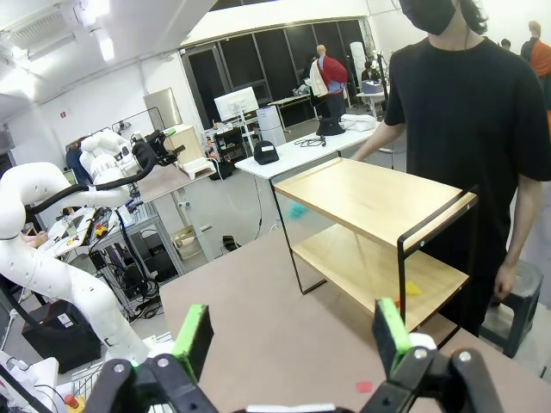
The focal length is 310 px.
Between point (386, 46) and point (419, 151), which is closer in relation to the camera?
point (419, 151)

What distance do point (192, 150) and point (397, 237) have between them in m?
2.180

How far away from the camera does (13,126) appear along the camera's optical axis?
12.672 feet

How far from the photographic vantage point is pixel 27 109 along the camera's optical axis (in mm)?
4053

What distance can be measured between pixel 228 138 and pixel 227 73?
1.892m

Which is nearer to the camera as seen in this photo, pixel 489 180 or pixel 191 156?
pixel 489 180

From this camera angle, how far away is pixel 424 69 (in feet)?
1.989

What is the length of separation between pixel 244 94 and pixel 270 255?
4.515 m

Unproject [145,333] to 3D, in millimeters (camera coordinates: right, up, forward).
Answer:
(-958, -892, 2075)

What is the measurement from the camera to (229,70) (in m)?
6.151

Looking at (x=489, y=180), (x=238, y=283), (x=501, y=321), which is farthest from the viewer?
(x=501, y=321)

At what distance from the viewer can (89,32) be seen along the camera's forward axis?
2798mm

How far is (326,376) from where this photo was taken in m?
0.603

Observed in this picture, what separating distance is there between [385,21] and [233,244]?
6428 mm

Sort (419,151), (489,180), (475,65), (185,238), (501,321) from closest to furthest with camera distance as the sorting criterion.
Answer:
(475,65), (489,180), (419,151), (501,321), (185,238)

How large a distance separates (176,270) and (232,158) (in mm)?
3323

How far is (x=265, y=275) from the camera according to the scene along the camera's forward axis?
0.986 meters

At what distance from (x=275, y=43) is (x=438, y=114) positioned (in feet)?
22.327

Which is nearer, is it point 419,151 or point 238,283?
point 419,151

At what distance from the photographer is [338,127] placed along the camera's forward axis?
2310mm

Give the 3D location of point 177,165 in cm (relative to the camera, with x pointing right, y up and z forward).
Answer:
(-77.1, 39.4, 241.6)

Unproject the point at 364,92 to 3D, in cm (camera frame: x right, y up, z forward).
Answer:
(121.6, 161.9, 379.3)

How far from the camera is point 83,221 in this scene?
2.380m
